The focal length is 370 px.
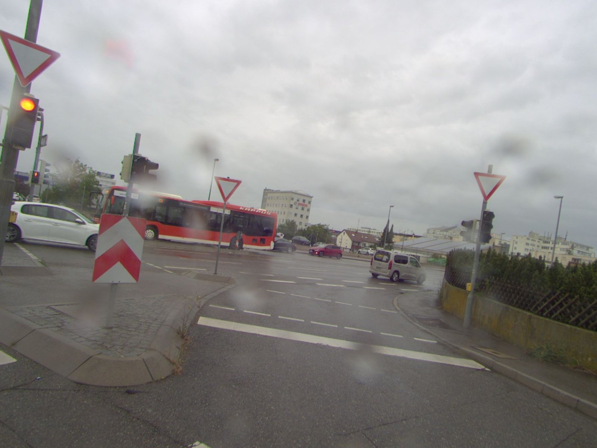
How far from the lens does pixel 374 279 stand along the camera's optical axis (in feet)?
73.8

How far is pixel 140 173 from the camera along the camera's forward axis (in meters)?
8.35

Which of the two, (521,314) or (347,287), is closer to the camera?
(521,314)

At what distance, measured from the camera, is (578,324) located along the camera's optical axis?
6.95 metres

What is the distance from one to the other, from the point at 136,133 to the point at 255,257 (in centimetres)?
1657

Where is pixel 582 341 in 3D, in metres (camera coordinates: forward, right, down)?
(6.51, 5.26, 2.09)

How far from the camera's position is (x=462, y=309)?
1112 cm

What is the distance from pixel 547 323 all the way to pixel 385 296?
787 cm

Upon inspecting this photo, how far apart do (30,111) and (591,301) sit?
10392 millimetres

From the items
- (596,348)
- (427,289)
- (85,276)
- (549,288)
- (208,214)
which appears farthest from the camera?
(208,214)

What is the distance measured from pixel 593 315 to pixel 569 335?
0.56 metres

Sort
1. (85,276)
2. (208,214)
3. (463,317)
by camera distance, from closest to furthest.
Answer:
(85,276), (463,317), (208,214)

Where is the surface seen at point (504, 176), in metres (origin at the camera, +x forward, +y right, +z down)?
(9.53, 5.46, -1.21)

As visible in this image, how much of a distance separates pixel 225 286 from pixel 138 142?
4.14m

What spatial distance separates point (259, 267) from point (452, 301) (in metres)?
9.24

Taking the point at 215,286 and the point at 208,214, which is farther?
the point at 208,214

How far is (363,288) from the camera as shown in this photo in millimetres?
16979

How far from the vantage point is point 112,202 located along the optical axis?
71.3 feet

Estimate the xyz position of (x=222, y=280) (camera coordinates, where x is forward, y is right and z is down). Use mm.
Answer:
(10952, -2245, 1598)

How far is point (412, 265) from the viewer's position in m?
23.6

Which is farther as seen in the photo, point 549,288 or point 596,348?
point 549,288

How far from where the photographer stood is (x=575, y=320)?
673 cm

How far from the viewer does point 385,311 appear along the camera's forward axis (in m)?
10.8
